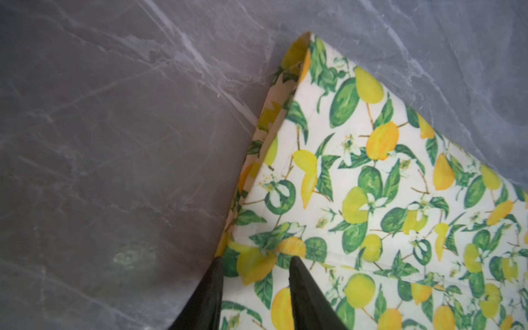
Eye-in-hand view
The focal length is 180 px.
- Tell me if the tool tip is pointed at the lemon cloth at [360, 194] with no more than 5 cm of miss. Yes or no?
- No
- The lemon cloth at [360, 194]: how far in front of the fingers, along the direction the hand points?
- 0.03 m
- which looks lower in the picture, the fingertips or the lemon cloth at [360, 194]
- The fingertips
